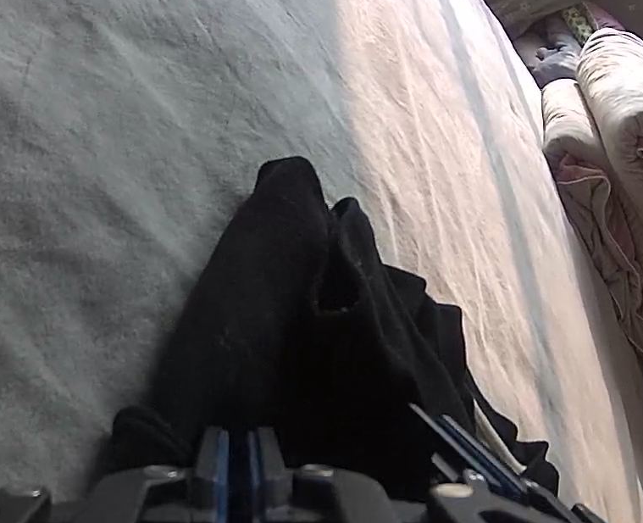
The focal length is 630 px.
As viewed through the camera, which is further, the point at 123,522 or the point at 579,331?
the point at 579,331

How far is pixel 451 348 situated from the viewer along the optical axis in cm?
31.8

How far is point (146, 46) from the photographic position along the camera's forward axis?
0.228 m

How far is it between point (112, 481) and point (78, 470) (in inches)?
1.87

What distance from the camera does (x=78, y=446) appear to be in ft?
0.455

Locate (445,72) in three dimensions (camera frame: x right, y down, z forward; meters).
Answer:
(0.133, -0.197, 0.639)

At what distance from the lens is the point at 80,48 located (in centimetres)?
19.3

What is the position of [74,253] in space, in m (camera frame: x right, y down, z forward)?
(-0.065, -0.002, 0.161)

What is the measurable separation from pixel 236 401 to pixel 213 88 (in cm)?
13.8

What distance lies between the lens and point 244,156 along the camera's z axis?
0.250m

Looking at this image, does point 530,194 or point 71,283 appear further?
point 530,194

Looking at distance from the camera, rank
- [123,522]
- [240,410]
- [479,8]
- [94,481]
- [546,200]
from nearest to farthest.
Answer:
[123,522], [94,481], [240,410], [546,200], [479,8]

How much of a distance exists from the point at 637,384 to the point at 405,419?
3.130ft

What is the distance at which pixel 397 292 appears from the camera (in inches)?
11.28

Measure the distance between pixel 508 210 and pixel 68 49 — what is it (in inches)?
19.99

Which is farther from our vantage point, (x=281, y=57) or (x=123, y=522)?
(x=281, y=57)

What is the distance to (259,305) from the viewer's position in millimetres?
188

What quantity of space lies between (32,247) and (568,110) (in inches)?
45.17

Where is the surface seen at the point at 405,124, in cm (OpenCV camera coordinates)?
(6.1, -9.7, 44.4)

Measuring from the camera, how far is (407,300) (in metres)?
0.295

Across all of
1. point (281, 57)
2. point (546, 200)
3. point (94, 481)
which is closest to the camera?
point (94, 481)

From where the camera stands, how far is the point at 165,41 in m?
0.240

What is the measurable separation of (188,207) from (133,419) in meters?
0.084
